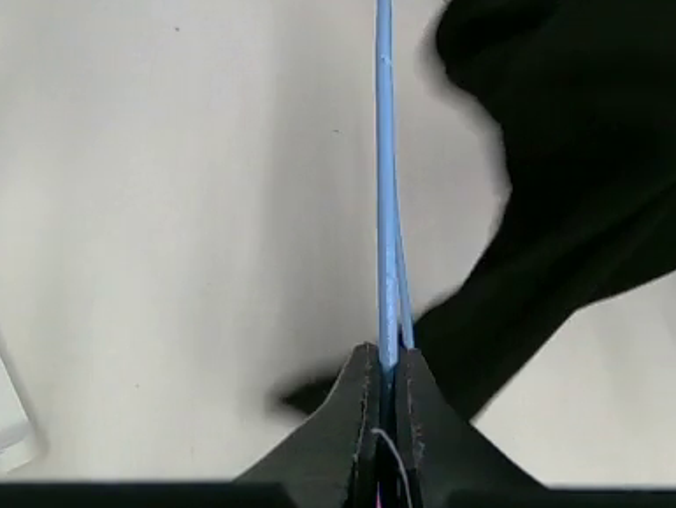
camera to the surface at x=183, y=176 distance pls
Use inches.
About 21.3in from the camera.
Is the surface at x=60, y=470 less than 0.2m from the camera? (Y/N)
N
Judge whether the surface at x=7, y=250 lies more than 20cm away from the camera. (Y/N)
Y
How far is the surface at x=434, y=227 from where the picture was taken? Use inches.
That's 22.9in.
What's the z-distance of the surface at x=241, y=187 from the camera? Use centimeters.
Roughly 55.1cm.
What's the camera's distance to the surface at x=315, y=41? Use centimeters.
I'd say 64.3cm.
